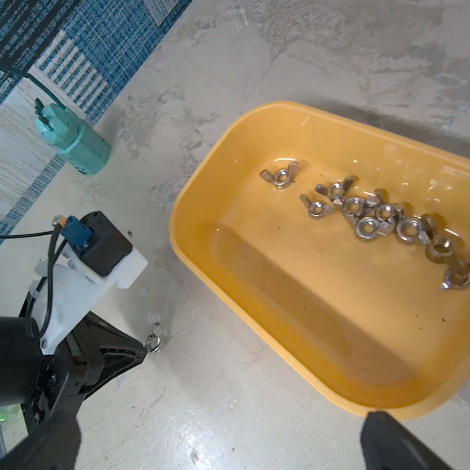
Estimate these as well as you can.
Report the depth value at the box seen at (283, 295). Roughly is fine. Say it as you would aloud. Twenty-eight centimetres.
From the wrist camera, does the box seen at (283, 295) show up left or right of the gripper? Right.
